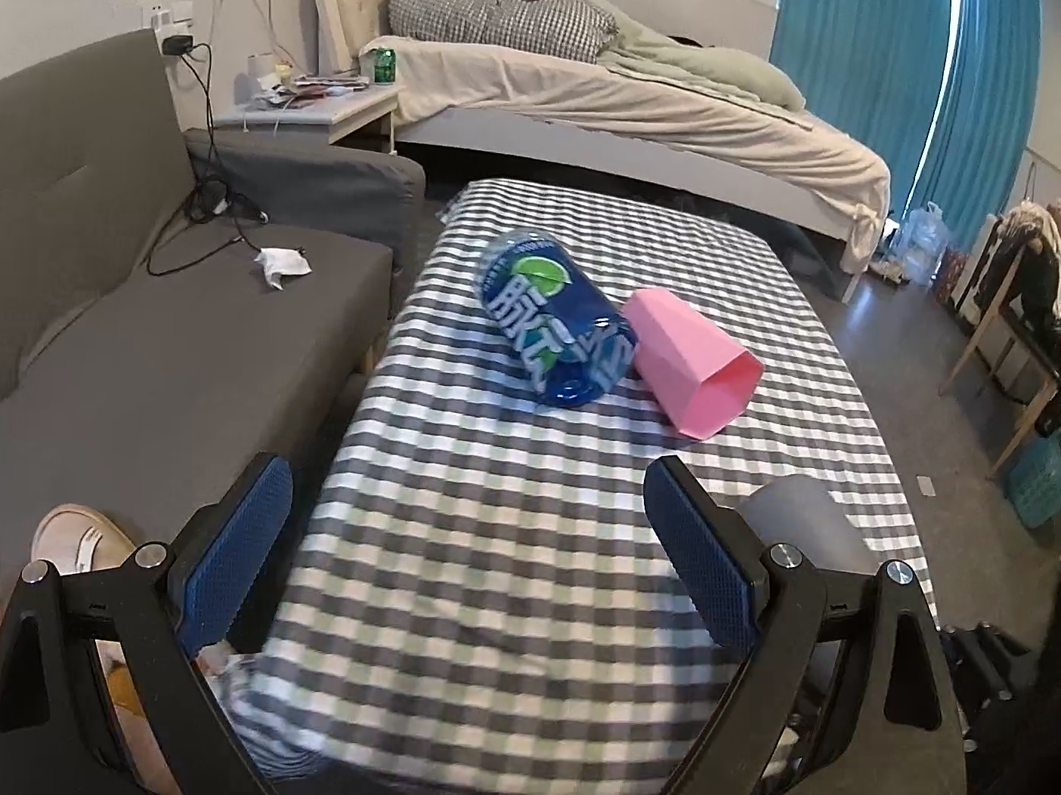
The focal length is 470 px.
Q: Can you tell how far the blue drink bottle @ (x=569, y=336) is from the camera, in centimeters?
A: 24.0
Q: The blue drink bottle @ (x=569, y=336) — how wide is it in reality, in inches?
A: 2.4
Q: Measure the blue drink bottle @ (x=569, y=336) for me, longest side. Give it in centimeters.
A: 12.1
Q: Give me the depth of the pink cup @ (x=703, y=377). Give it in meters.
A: 0.228
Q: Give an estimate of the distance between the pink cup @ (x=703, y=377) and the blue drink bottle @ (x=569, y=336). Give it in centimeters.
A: 7.9
